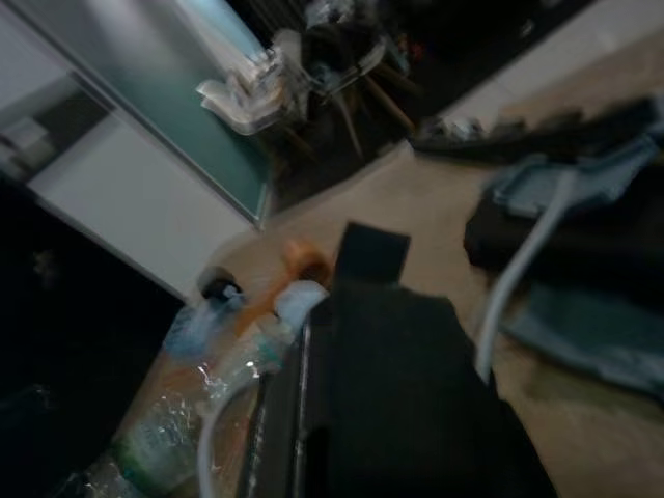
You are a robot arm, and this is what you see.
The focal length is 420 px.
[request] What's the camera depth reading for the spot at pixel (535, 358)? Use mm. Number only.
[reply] 214
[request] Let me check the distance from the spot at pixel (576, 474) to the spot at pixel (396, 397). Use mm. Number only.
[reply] 151
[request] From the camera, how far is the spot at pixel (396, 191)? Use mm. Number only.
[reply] 452
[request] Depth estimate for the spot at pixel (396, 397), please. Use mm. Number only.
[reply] 72
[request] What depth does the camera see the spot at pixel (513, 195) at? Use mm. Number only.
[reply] 235
